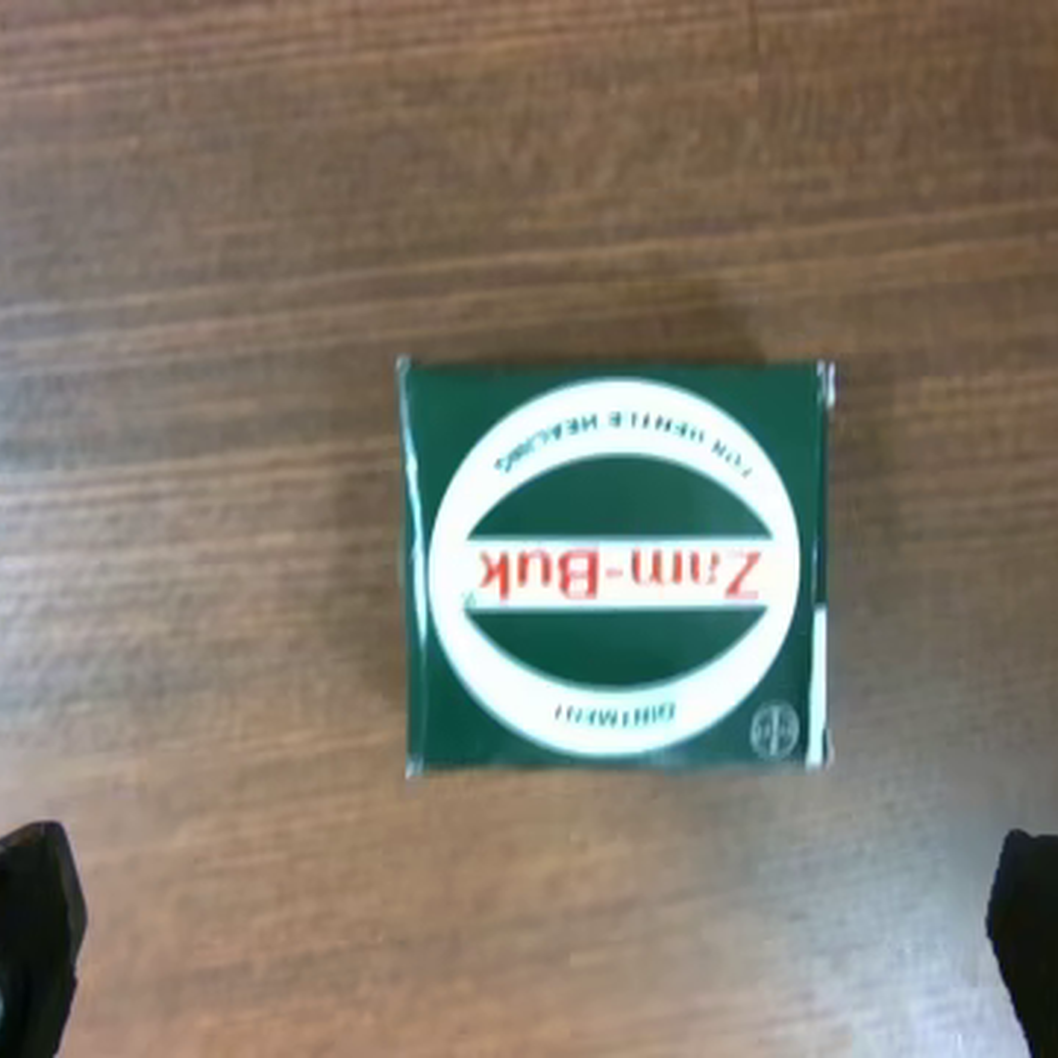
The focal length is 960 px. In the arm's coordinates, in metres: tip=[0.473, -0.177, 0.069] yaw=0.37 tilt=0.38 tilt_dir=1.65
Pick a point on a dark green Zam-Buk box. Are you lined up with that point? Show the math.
Dark green Zam-Buk box: at (612, 577)
Going straight down, the gripper lands at: (525, 733)
Error right in the picture ~ 0.013 m
Error up in the picture ~ 0.024 m
Picture right, in the arm's axes = (cos(yaw), sin(yaw)) = (cos(0.37), sin(0.37)) = (0.932, 0.362)
Picture up, in the arm's axes = (-sin(yaw), cos(yaw)) = (-0.362, 0.932)
Move = error right * picture right + error up * picture up = 0.013 * (0.932, 0.362) + 0.024 * (-0.362, 0.932) = (0.003, 0.027) m
Goal = tip + move = (0.473, -0.177) + (0.003, 0.027) = (0.476, -0.150) m
Length of the move = sqrt(0.003**2 + 0.027**2) = 0.027 m
Lined up (within 0.02 m)? 0.027 >= 0.02, so no
